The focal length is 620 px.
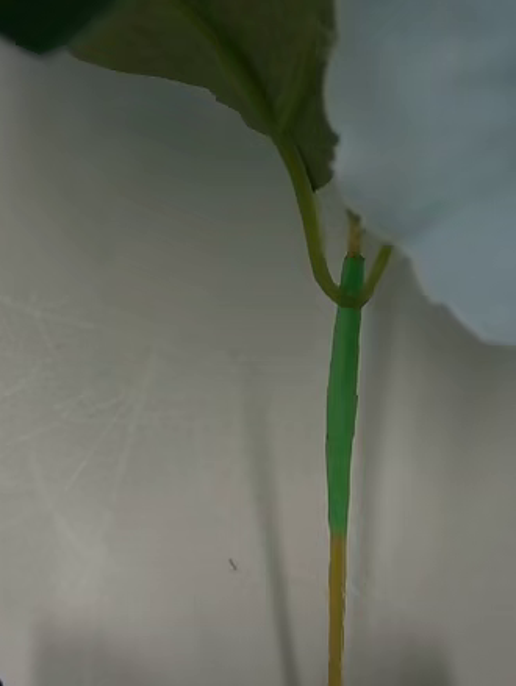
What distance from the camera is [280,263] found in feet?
0.385

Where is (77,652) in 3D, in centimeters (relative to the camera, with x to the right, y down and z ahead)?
(-3.6, 6.1, 11.7)

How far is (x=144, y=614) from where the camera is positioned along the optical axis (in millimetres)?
118

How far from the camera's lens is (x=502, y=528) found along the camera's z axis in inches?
4.80

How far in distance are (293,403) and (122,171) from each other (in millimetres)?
53

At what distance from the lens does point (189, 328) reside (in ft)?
0.382

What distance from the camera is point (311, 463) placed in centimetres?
11.9

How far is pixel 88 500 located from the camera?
0.382 feet

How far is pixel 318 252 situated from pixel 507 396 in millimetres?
48

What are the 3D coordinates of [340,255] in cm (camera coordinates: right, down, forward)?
(1.6, -1.6, 11.8)

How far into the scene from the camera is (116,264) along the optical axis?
0.115 m

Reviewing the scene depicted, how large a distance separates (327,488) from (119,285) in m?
0.056

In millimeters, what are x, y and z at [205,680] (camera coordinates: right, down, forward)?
(-11, 69, 119)

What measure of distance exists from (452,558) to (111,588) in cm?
6.9

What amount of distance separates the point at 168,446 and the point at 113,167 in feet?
0.171

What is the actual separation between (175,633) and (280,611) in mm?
21

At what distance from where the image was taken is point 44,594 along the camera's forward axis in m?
0.117

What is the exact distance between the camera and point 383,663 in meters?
0.121
